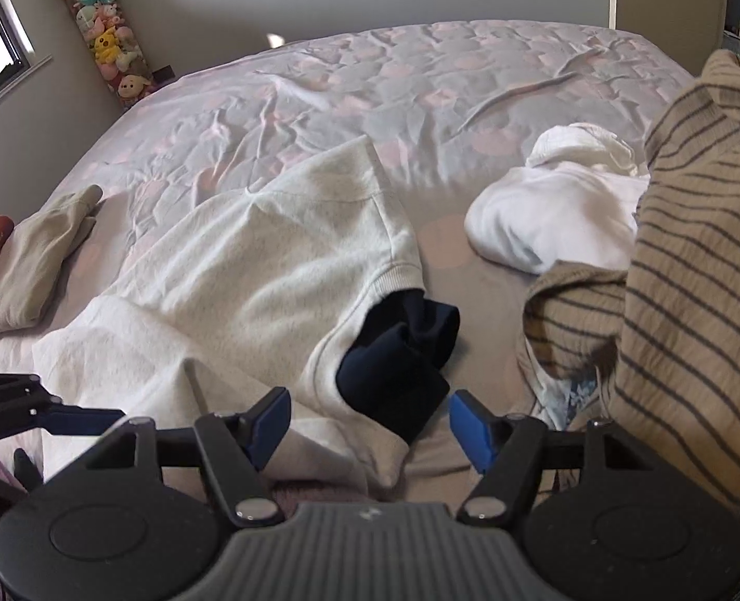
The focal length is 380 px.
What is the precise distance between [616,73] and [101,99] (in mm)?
2363

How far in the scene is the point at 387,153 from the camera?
51.1cm

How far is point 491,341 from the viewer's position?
1.063 ft

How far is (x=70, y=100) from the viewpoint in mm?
1376

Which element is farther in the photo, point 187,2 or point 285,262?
point 187,2

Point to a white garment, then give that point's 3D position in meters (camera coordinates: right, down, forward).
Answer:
[550, 219], at (0.143, -0.064, 0.280)

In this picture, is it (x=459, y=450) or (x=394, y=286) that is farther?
(x=394, y=286)

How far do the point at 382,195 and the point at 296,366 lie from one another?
18.8 centimetres

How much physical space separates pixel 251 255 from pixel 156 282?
143mm

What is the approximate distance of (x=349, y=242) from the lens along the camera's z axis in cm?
37.6

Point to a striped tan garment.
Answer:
(700, 276)

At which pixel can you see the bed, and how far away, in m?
(431, 73), 0.657 m

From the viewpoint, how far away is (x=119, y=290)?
1.425 feet

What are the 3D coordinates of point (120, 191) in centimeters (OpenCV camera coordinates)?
(-50.1, -21.9, 64.1)

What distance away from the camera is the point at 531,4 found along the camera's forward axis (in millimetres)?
1241

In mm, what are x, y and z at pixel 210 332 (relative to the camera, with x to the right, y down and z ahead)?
(-150, 30, 343)

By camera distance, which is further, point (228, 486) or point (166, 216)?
point (166, 216)

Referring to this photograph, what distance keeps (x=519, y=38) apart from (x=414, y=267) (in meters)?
0.801

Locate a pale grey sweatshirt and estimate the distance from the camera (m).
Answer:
(252, 276), 0.372 m

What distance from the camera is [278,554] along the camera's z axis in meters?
0.045

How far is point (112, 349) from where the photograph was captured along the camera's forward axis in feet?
1.006
